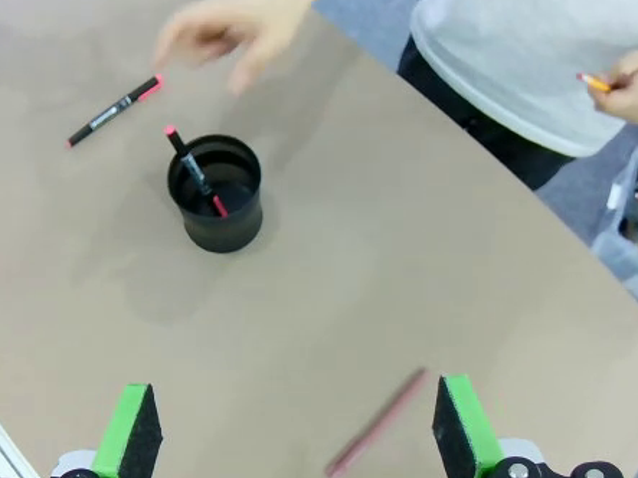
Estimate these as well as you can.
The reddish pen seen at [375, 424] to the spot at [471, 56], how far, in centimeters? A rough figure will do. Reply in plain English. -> roughly 50 centimeters
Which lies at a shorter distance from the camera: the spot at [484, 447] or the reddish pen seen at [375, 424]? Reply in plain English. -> The spot at [484, 447], it seems.
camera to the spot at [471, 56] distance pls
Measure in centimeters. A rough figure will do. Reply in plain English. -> Somewhere near 68 centimeters.
